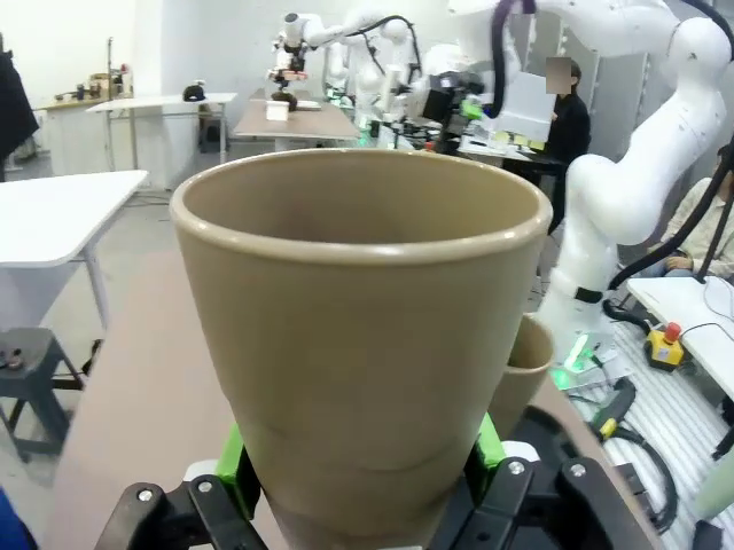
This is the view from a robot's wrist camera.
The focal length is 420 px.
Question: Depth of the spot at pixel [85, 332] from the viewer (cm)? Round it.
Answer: 171 centimetres

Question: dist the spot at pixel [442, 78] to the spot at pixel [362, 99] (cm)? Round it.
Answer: 209 centimetres

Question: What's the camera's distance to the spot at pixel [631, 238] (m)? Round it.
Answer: 0.56 metres

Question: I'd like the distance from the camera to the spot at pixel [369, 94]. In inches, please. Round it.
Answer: 95 inches

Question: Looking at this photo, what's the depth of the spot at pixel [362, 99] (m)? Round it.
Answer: 2.49 metres

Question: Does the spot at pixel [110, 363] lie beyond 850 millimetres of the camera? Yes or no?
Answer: no

